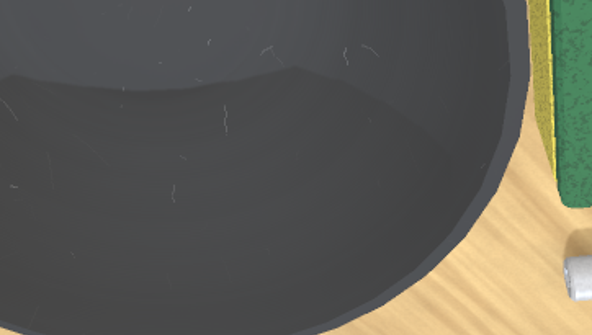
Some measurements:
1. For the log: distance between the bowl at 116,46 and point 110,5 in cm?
1.1 centimeters
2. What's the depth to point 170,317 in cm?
19.5 centimeters
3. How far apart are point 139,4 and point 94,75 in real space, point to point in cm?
2.5 centimeters
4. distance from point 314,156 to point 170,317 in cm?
5.4 centimeters
